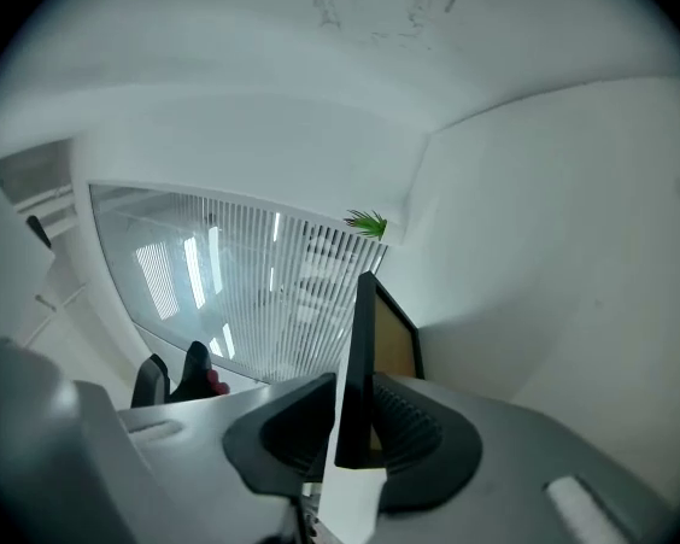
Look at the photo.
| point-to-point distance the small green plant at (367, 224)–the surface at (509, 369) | 36.6 cm. |
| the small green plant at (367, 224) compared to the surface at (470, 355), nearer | The surface at (470, 355). |
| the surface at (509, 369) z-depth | 8.7 cm. |
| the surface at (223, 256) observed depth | 62.3 cm. |
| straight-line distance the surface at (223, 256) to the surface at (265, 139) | 43.0 cm. |
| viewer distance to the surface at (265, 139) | 42.0 cm. |
